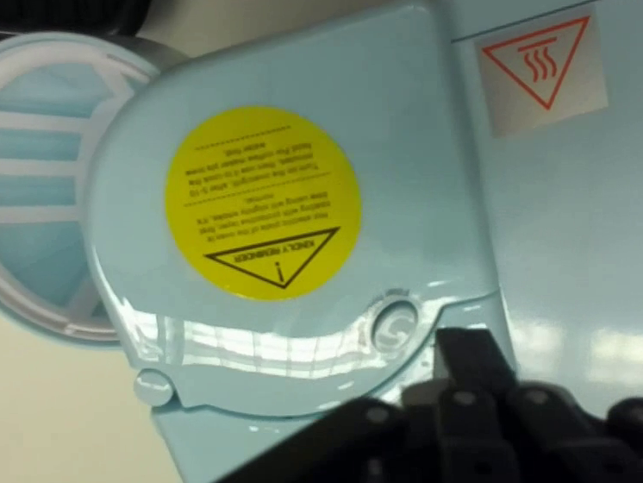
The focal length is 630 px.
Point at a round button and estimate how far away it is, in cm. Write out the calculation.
Location: (396, 326)
Endpoints: (377, 349), (412, 306)
Span in pixels = √((412 − 377)² + (349 − 306)²) = 55 px
Actual span ≈ 2.0 cm
Depth = focal length × actual span ÷ span in pixels = 630 × 2.0 ÷ 55 = 22.9 cm
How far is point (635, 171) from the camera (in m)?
0.198
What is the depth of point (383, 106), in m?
0.190
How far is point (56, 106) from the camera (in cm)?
24.0
